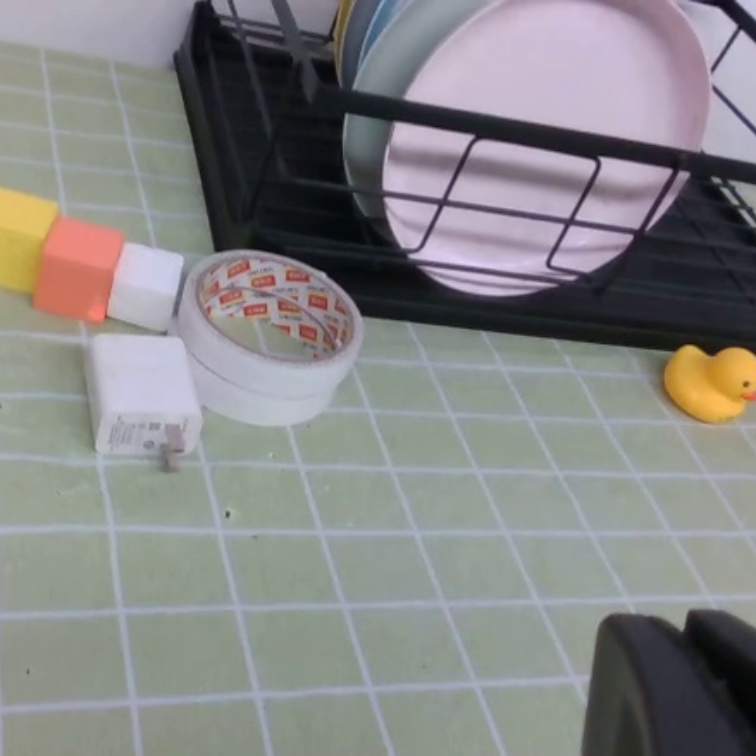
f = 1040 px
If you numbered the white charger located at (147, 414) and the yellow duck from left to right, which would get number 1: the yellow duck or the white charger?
the white charger
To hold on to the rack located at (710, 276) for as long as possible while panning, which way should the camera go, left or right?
right
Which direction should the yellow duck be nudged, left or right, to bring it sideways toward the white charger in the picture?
left
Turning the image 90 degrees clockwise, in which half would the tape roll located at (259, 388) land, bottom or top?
top
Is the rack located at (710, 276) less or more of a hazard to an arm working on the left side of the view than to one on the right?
less
